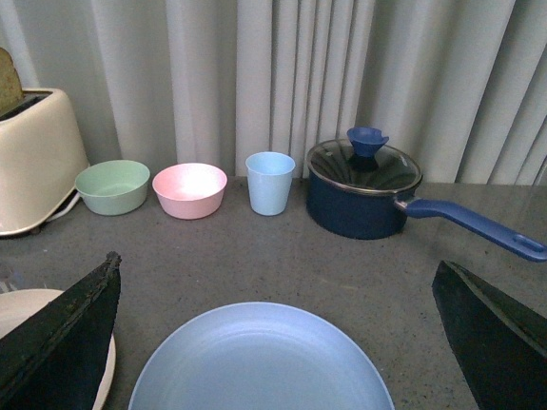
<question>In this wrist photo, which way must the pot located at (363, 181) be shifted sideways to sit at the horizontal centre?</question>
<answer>left</answer>
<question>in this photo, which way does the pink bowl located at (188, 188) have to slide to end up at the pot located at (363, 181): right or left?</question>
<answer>right</answer>
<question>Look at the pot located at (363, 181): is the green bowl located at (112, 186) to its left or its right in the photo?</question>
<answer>left</answer>
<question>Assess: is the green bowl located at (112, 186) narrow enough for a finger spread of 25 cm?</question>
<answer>yep</answer>
